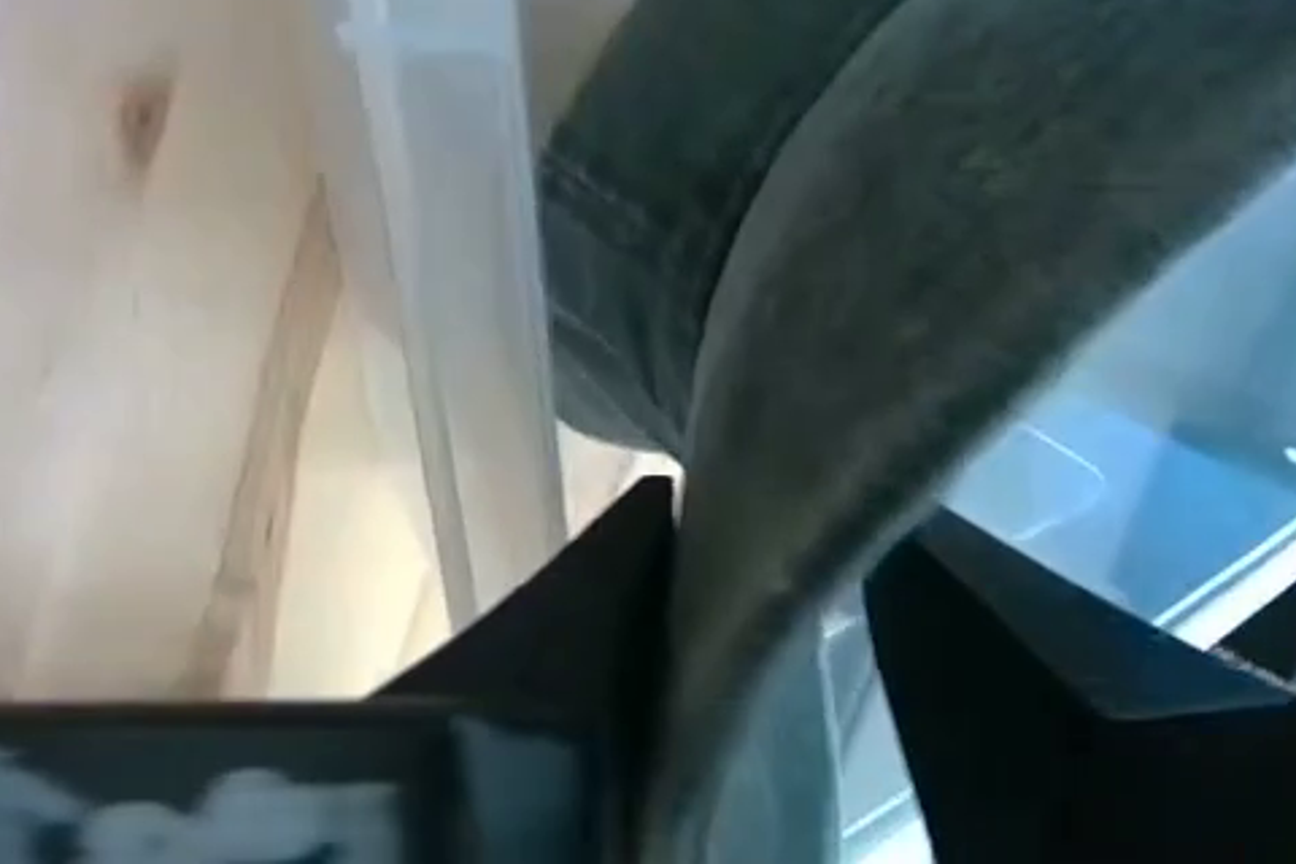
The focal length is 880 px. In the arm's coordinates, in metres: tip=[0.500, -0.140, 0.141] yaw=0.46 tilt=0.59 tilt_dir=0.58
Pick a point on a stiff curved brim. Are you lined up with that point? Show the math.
Stiff curved brim: at (773, 433)
Spot straight below the gripper: (425, 312)
Gap right in the image ≈ -0.013 m, ignoring height (the point only appears right of the landing spot because of the viewpoint)
Gap up in the image ≈ 0.020 m, ignoring height (the point only appears below the landing spot because of the viewpoint)
Image right, in the arm's axes = (cos(yaw), sin(yaw)) = (cos(0.46), sin(0.46)) = (0.896, 0.444)
Image up, in the arm's axes = (-sin(yaw), cos(yaw)) = (-0.444, 0.896)
Move = gap right * image right + gap up * image up = -0.013 * (0.896, 0.444) + 0.020 * (-0.444, 0.896) = (-0.021, 0.012) m
Target = tip + move = (0.500, -0.140) + (-0.021, 0.012) = (0.479, -0.128) m
Distance to move = sqrt((-0.021)^2 + 0.012^2) = 0.024 m
Lined up (within 0.02 m)? 0.024 >= 0.02, so no
